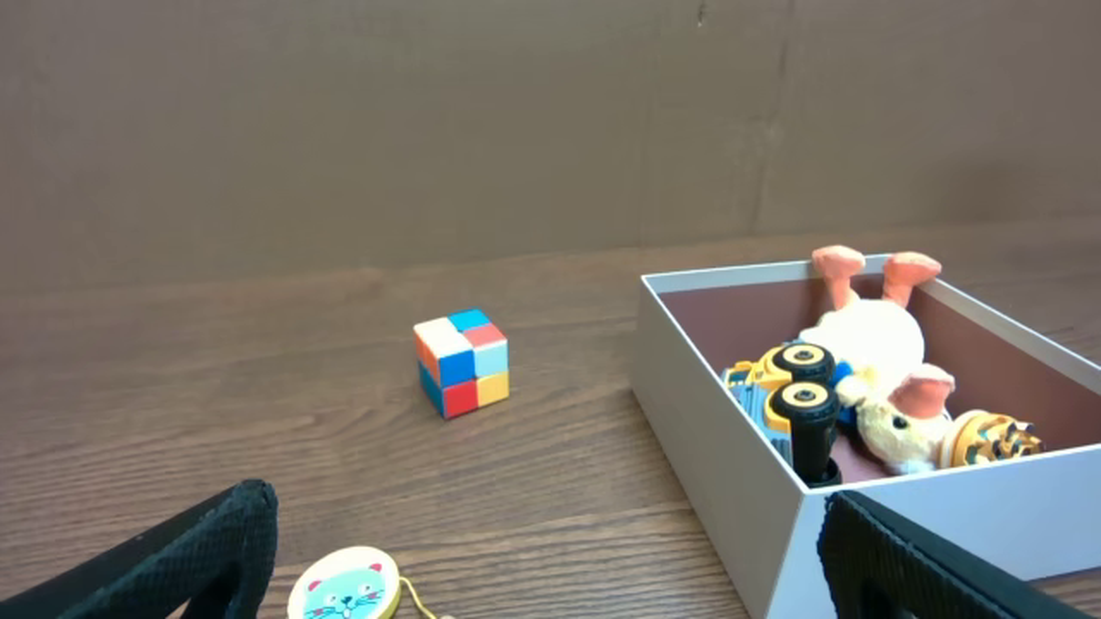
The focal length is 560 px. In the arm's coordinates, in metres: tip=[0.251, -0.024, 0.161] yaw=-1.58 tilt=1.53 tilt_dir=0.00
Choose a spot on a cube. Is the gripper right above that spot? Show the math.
Cube: at (460, 341)
Where the gripper would land: below the image
Error right in the image ~ -0.061 m
Error up in the image ~ 0.249 m
Image right, in the arm's axes = (cos(yaw), sin(yaw)) = (cos(-1.58), sin(-1.58)) = (-0.009, -1.000)
Image up, in the arm's axes = (-sin(yaw), cos(yaw)) = (1.000, -0.009)
Move = error right * image right + error up * image up = -0.061 * (-0.009, -1.000) + 0.249 * (1.000, -0.009) = (0.250, 0.059) m
Goal = tip + move = (0.251, -0.024) + (0.250, 0.059) = (0.501, 0.035) m
Distance to move = sqrt(0.250**2 + 0.059**2) = 0.257 m
Lined up (within 0.02 m)? 0.257 >= 0.02, so no
